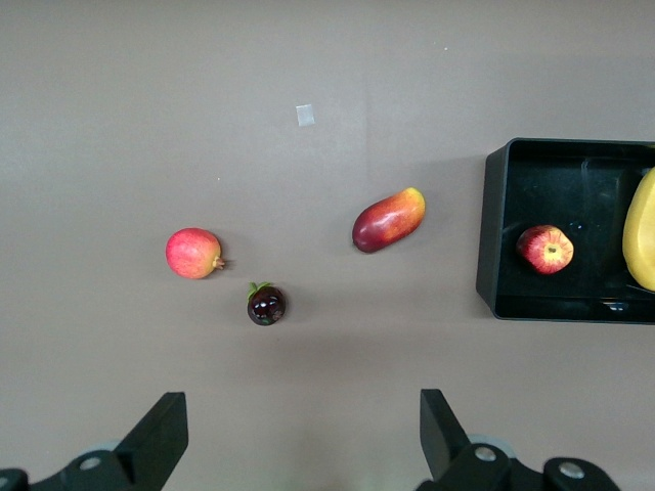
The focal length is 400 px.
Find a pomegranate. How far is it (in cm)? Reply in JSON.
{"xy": [192, 253], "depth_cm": 56.9}
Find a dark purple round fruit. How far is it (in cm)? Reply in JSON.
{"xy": [265, 304], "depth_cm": 58.7}
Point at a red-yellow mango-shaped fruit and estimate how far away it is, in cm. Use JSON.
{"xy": [389, 218], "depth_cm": 56.3}
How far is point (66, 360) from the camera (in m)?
0.671
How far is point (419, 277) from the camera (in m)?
0.631
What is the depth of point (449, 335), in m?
0.642
